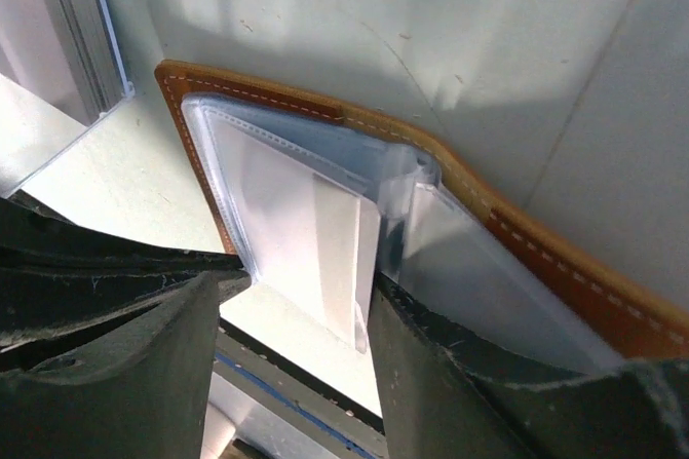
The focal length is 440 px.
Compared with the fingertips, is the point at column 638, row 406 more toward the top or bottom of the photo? The point at column 638, row 406 is closer to the bottom edge than the fingertips.
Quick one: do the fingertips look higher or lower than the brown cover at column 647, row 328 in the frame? The fingertips are higher in the frame.
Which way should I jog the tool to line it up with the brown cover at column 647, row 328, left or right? Looks like right.
